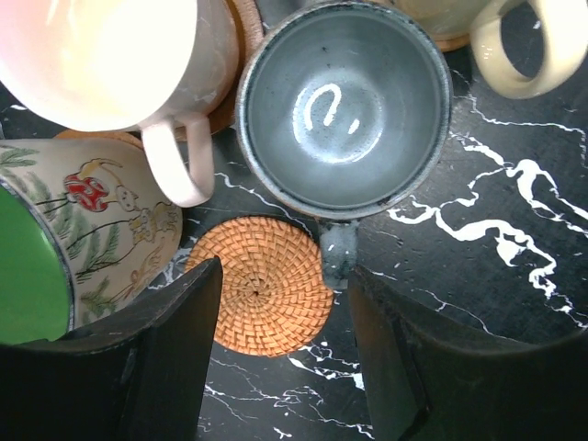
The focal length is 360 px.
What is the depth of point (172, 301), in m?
0.097
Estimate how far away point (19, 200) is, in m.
0.125
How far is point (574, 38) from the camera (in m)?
0.125
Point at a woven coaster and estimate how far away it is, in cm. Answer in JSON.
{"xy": [277, 302], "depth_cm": 25.5}
